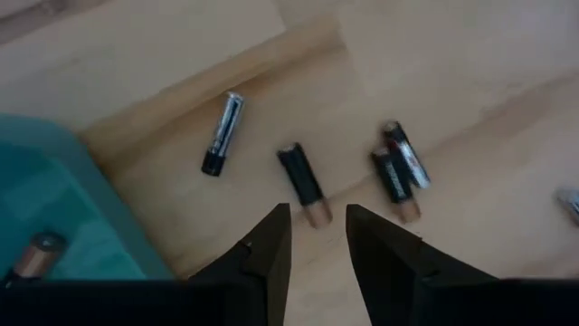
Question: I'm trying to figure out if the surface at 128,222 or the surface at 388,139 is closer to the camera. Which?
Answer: The surface at 128,222.

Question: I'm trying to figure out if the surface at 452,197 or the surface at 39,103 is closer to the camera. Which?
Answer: The surface at 39,103.

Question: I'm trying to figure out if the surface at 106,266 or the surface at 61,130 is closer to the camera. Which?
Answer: The surface at 61,130.

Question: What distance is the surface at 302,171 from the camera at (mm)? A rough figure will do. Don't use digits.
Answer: One hundred fifty-six millimetres.

